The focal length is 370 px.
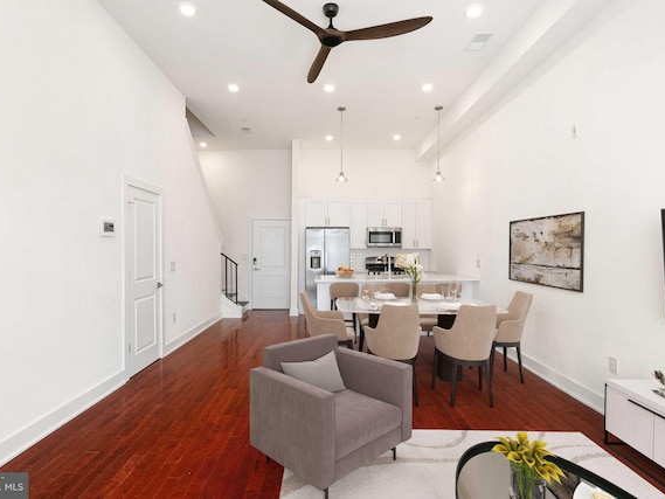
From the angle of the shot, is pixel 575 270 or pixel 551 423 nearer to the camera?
pixel 551 423

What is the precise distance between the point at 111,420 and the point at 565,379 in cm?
423

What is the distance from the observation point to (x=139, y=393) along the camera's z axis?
3652mm

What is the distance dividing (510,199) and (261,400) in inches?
159

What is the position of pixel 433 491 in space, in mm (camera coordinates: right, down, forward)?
(586, 1415, 2195)

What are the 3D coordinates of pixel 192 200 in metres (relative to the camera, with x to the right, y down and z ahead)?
(-2.22, -0.78, 5.81)

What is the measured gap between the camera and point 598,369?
11.0 ft

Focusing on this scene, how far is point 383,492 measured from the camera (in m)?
2.18

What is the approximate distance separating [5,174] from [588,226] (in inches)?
184

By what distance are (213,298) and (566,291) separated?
5568mm

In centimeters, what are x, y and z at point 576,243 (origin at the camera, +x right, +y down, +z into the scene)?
(232, -6, 361)

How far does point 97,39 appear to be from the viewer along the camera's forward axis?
11.4ft

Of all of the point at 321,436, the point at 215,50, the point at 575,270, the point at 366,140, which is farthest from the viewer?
the point at 366,140

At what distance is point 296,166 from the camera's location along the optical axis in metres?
7.94

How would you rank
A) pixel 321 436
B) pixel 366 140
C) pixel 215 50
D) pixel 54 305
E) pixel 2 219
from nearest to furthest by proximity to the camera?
pixel 321 436 < pixel 2 219 < pixel 54 305 < pixel 215 50 < pixel 366 140

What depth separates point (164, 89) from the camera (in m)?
4.91

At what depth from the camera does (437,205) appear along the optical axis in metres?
7.93

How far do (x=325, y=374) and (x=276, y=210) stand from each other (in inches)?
255

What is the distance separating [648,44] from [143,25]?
4511mm

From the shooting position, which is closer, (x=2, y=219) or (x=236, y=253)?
(x=2, y=219)

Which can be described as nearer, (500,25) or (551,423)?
(551,423)

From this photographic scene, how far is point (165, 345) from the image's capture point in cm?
490

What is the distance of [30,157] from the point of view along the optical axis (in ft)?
8.79
